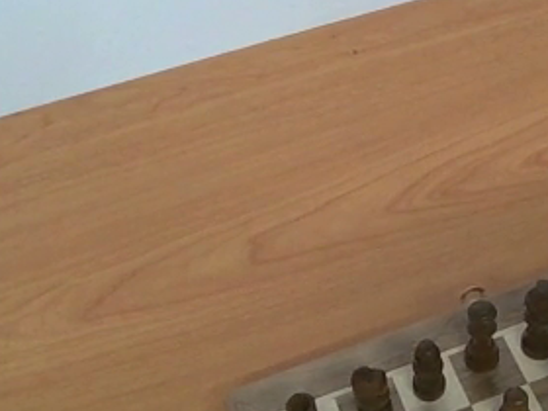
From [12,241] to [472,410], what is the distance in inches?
12.76

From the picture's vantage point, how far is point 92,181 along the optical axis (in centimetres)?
55.0

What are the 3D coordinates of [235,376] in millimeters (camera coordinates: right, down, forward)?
(-21, 95, 424)

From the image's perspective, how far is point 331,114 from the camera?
54.4cm

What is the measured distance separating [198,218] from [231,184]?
0.03m

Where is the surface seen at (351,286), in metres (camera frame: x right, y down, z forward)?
(0.046, 0.048, 0.446)

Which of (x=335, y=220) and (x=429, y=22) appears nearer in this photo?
(x=335, y=220)

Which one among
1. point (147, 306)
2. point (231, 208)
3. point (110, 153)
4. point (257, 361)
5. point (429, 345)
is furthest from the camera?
point (110, 153)

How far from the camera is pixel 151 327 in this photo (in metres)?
0.46

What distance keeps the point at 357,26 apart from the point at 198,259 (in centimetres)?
23.5

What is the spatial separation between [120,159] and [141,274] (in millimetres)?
106

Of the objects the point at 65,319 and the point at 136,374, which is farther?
the point at 65,319

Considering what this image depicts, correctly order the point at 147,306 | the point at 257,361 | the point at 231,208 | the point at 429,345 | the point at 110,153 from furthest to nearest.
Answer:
the point at 110,153 → the point at 231,208 → the point at 147,306 → the point at 257,361 → the point at 429,345

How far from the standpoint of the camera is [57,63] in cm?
59.4

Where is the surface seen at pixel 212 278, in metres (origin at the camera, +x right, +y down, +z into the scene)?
(-0.036, 0.045, 0.472)

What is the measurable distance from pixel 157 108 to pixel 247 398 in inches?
10.56

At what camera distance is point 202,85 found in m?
0.59

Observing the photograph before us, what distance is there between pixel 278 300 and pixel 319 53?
220 millimetres

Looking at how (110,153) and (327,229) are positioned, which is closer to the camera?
(327,229)

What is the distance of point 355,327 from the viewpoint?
1.402 ft

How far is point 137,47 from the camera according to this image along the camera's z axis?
59.7cm

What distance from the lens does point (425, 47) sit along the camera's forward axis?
0.57m

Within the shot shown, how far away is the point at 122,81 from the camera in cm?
61.4
